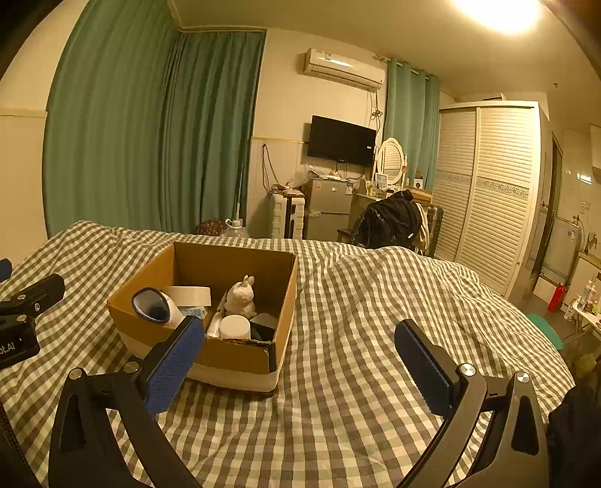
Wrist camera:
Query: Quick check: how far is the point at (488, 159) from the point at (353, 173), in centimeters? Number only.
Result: 154.3
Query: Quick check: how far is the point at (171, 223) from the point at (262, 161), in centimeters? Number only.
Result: 112.7
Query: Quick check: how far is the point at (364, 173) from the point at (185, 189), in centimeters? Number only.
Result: 189.4
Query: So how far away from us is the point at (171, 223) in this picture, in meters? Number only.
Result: 2.116
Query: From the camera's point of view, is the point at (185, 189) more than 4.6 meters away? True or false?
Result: false
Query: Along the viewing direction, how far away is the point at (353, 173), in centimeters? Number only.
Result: 232.8
